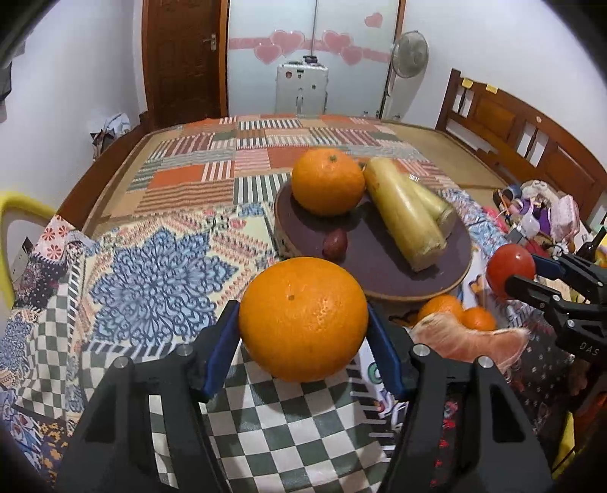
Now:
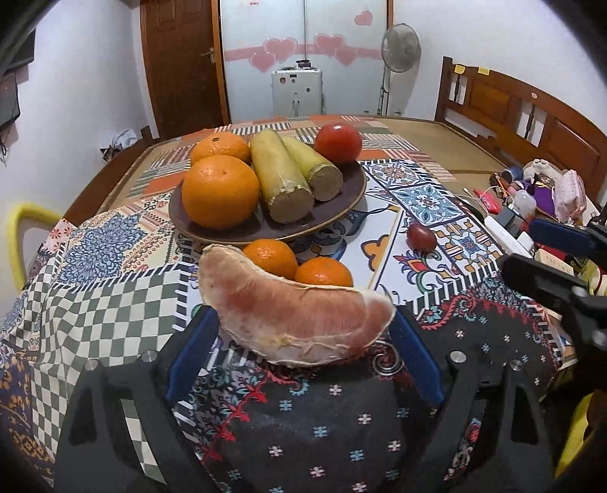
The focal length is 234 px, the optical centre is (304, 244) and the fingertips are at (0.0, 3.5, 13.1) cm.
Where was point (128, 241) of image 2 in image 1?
[208, 277]
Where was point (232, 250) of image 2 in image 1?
[450, 318]
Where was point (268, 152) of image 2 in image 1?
[403, 198]
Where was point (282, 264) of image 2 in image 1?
[461, 318]
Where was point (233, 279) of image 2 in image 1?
[452, 342]
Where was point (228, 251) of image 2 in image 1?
[449, 320]
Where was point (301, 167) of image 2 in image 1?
[431, 214]
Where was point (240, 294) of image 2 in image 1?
[456, 352]
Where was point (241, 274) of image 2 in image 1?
[459, 336]
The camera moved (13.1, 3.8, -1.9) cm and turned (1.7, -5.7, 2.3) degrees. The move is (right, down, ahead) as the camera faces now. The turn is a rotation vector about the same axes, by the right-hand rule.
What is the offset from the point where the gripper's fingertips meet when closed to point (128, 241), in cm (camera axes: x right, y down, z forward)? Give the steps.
Same point in image 1: (208, 277)
Lens distortion: too large to triangulate
Depth by eye ≈ 19.9 cm
Right of the camera ≈ -19.0 cm
Down from the camera ≈ -0.4 cm
From the fingertips = (right, down, depth) - fingertips = (-19.0, -0.4, 19.9) - (0.0, 3.5, 13.1) = (-19.0, -3.9, 6.8) cm
Would closing now pinch that exact spot? no
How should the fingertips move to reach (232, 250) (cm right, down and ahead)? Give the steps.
Same point in image 1: (450, 318)
Lens distortion: too large to triangulate
Depth by eye ≈ 11.8 cm
Right of the camera ≈ -3.8 cm
Down from the camera ≈ 0.3 cm
From the fingertips = (right, down, depth) - fingertips = (-3.8, 0.3, 11.8) - (0.0, 3.5, 13.1) = (-3.8, -3.2, -1.3) cm
Would closing now pinch that exact spot? no
